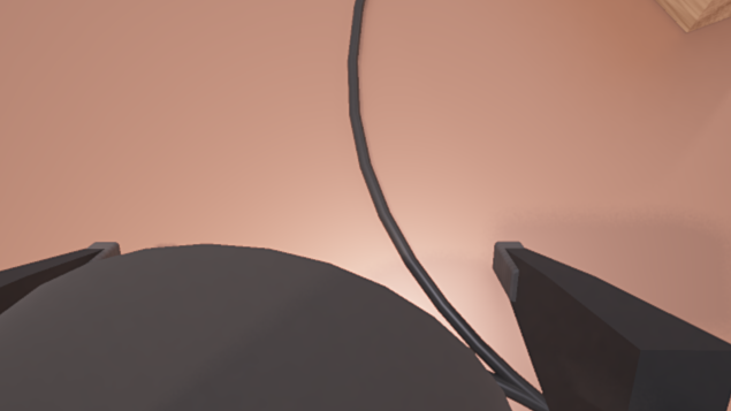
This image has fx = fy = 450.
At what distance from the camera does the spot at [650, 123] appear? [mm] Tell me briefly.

I'd estimate 148 mm.

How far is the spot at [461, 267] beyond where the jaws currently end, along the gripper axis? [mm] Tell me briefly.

I'd say 6 mm.

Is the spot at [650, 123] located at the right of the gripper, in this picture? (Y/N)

Y

